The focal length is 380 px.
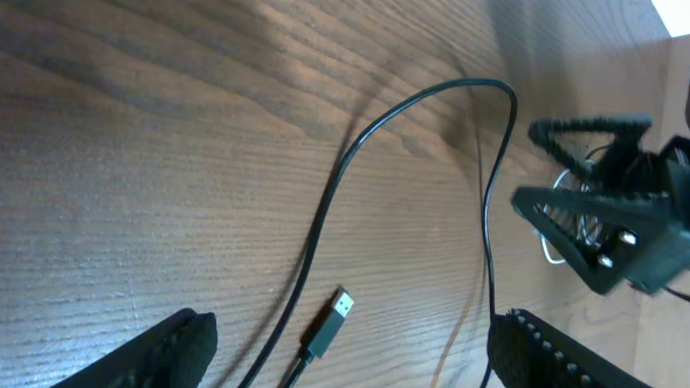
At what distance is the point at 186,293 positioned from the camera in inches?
6.92

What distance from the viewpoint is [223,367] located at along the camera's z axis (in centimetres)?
19.0

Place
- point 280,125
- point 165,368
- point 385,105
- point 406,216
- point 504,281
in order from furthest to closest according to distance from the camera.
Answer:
point 504,281
point 406,216
point 385,105
point 280,125
point 165,368

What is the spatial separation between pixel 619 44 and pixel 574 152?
1.403 ft

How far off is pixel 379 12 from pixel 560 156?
183 millimetres

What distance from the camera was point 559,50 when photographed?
1.414ft

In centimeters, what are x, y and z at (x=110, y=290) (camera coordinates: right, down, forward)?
(-9.5, 3.9, 15.6)

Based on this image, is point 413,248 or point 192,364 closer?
point 192,364

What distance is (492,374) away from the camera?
0.383 meters

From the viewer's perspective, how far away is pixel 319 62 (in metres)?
0.214

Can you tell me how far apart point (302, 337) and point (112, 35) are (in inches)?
6.88

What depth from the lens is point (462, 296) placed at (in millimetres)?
332

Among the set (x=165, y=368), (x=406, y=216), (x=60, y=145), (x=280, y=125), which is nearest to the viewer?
(x=165, y=368)

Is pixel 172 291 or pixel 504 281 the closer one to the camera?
pixel 172 291

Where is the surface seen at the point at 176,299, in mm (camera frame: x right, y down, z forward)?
(-76, 48, 173)

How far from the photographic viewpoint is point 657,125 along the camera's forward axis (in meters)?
0.787

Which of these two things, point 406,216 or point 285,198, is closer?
point 285,198

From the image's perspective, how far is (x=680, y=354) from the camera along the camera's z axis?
76.4 cm

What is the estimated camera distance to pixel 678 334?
0.768m

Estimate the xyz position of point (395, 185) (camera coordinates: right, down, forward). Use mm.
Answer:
(35, -6, 264)

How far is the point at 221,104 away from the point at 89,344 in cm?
11.4

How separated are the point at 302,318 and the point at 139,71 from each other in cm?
15.0

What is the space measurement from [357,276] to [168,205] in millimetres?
125
